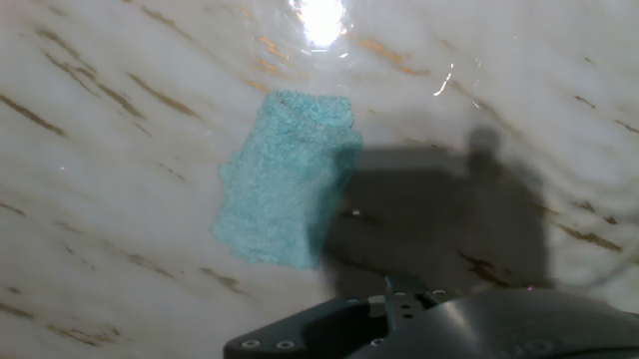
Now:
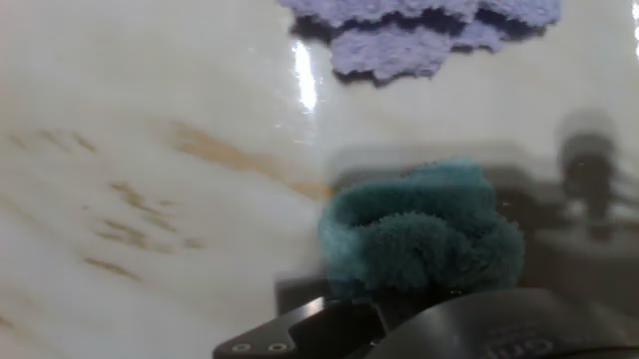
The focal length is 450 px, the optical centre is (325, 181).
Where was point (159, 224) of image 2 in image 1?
[284, 62]
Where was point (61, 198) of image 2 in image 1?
[231, 44]
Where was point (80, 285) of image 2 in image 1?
[239, 95]
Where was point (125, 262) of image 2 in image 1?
[265, 83]
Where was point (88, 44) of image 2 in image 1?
out of view
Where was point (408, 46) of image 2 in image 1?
out of view
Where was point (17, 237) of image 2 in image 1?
[205, 66]
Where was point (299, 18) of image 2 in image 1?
out of view
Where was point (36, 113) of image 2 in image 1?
out of view
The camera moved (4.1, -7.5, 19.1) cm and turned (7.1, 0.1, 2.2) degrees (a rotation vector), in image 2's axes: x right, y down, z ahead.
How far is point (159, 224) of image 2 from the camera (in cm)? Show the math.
In image 1: (284, 62)
Lens distortion: small
Corrected for the turn = (284, 62) rotated by (-7.1, -0.1, -2.2) degrees = (281, 122)
Parallax in x = 281 − 159 = 122 px
Pixels from centre = 281 − 325 = -44 px
Depth = (focal length × move right − pixels from centre × move ahead) / parallax = (450 × 4.1 − (-44) × 19.1) / 122 = (1845 − (-840.4)) / 122 = 2685.4 / 122 = 22.0 cm
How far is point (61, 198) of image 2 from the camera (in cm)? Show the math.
In image 1: (231, 44)
Lens distortion: small
Corrected for the turn = (231, 44) rotated by (-7.1, -0.1, -2.2) degrees = (229, 107)
Parallax in x = 229 − 61 = 168 px
Pixels from centre = 229 − 325 = -96 px
Depth = (focal length × move right − pixels from centre × move ahead) / parallax = (450 × 4.1 − (-96) × 19.1) / 168 = (1845 − (-1833.6)) / 168 = 3678.6 / 168 = 21.9 cm
